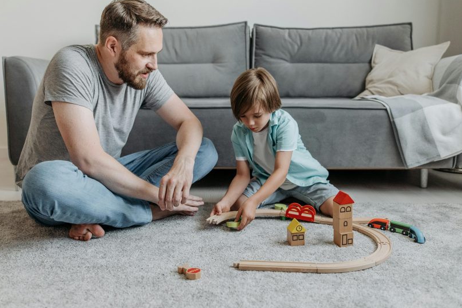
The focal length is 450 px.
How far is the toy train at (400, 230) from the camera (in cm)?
135.7
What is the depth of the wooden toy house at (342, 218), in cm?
124.9
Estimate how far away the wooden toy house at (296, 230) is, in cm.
126.7
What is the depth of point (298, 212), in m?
1.44
